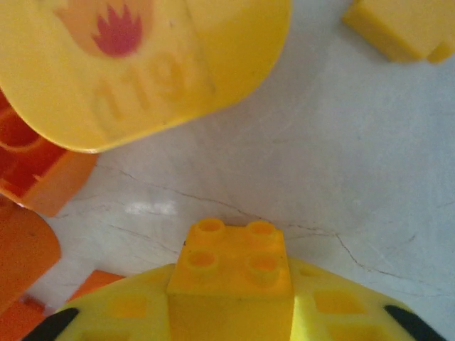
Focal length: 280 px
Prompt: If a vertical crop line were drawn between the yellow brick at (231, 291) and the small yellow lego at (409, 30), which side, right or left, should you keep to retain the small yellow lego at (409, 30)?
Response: right

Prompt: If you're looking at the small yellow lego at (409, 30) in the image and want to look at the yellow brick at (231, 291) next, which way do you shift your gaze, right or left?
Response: left

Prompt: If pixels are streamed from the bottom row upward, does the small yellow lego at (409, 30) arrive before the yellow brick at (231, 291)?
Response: no

